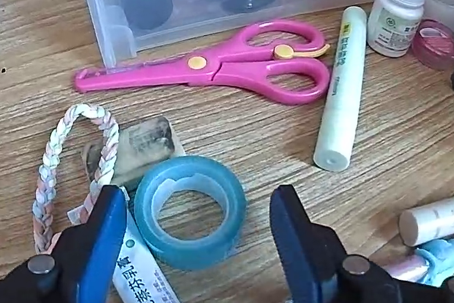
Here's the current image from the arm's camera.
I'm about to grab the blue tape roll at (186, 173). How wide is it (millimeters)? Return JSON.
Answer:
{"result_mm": 38}
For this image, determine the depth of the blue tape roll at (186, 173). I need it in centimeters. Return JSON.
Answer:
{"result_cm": 13.3}
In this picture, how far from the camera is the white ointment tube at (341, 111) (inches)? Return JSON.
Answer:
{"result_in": 5.9}
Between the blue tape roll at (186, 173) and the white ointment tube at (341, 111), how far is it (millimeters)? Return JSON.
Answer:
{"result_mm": 72}
